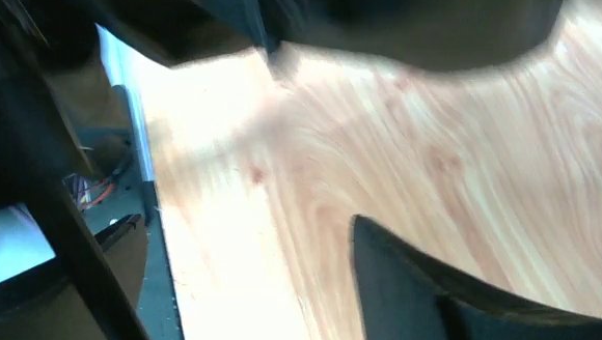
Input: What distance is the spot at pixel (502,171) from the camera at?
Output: ~366 mm
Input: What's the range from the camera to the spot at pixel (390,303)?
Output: ~109 mm
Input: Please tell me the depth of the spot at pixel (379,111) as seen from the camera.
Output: ~420 mm
